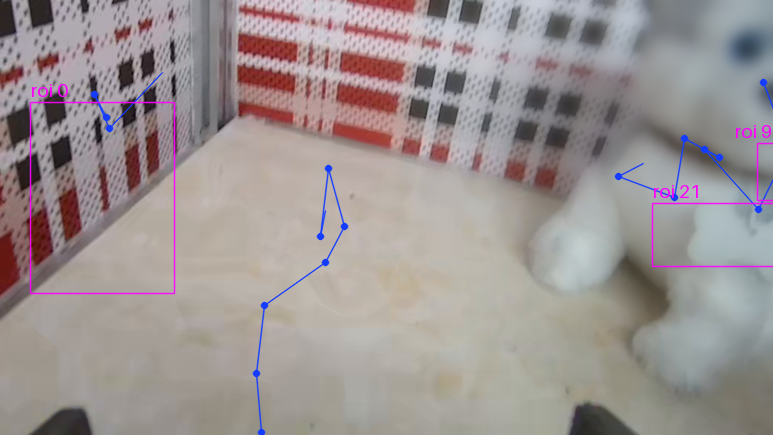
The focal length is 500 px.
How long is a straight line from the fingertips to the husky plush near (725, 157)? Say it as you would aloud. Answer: twenty-seven centimetres
